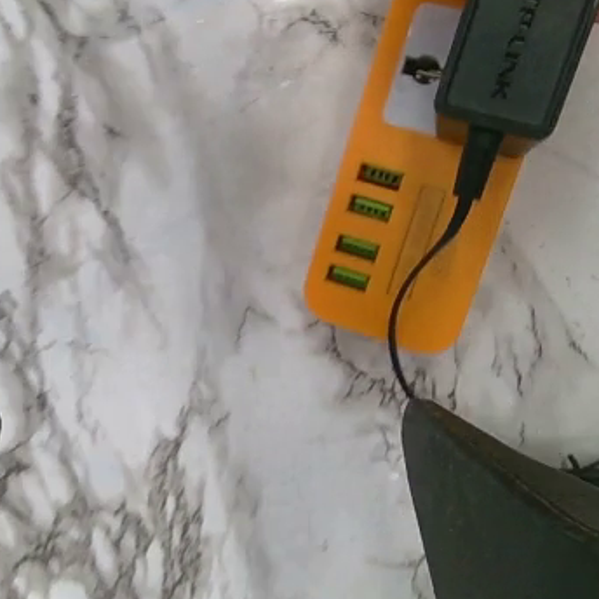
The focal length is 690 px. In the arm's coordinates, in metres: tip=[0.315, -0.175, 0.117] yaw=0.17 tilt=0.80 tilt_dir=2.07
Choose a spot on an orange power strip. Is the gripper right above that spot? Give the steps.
Orange power strip: pixel (410, 235)
Where the gripper would land: (305, 348)
Gap right in the image ≈ 0.038 m
Gap up in the image ≈ 0.040 m
Image right, in the arm's axes = (cos(yaw), sin(yaw)) = (cos(0.17), sin(0.17)) = (0.986, 0.169)
Image up, in the arm's axes = (-sin(yaw), cos(yaw)) = (-0.169, 0.986)
Move = gap right × image right + gap up × image up = 0.038 × (0.986, 0.169) + 0.040 × (-0.169, 0.986) = (0.031, 0.046) m
New position = tip + move = (0.315, -0.175) + (0.031, 0.046) = (0.346, -0.129) m
Length of the move = √(0.031² + 0.046²) = 0.055 m
Lined up (within 0.02 m)? 0.055 ≥ 0.02, so no
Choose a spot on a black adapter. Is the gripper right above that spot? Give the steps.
Black adapter: pixel (521, 44)
Where the gripper would land: (305, 348)
Gap right in the image ≈ 0.064 m
Gap up in the image ≈ 0.079 m
Image right, in the arm's axes = (cos(yaw), sin(yaw)) = (cos(0.17), sin(0.17)) = (0.986, 0.169)
Image up, in the arm's axes = (-sin(yaw), cos(yaw)) = (-0.169, 0.986)
Move = gap right × image right + gap up × image up = 0.064 × (0.986, 0.169) + 0.079 × (-0.169, 0.986) = (0.050, 0.089) m
New position = tip + move = (0.315, -0.175) + (0.050, 0.089) = (0.365, -0.086) m
Length of the move = √(0.050² + 0.089²) = 0.102 m
Lined up (within 0.02 m)? 0.102 ≥ 0.02, so no
